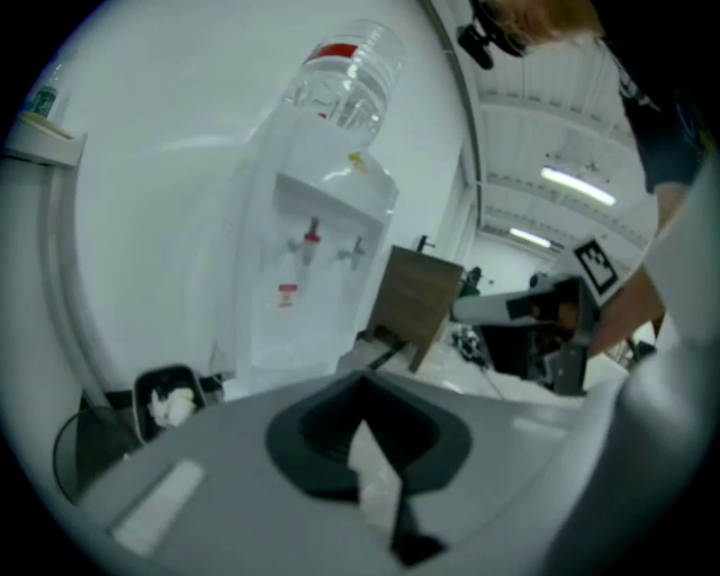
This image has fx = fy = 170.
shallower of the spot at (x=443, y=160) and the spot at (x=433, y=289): The spot at (x=433, y=289)
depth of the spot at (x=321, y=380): 9cm
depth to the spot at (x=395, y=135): 71cm
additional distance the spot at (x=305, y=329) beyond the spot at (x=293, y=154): 18cm
